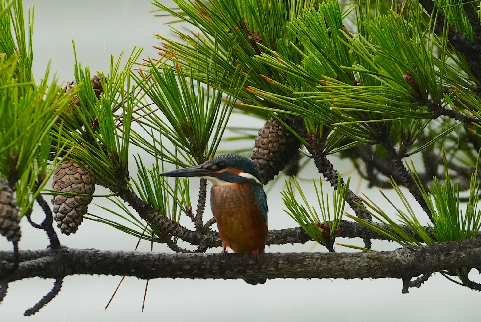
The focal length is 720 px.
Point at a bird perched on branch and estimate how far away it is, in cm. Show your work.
Position in the image: (235, 202)
Endpoints: (214, 158), (264, 281)
Size in the image = √((264 - 214)² + (281 - 158)²) = 133 px
Real size ≈ 8.8 cm
Distance from the camera = focal length × real size / size in the image = 720 × 8.8 / 133 = 47.6 cm
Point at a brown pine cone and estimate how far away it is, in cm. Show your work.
Position in the image: (71, 203)
Endpoints: (67, 234), (73, 163)
Size in the image = √((73 - 67)² + (234 - 163)²) = 71 px
Real size ≈ 4.7 cm
Distance from the camera = focal length × real size / size in the image = 720 × 4.7 / 71 = 47.7 cm
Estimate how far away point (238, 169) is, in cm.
47.5
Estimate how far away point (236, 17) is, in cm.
44.7
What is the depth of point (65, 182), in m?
0.472
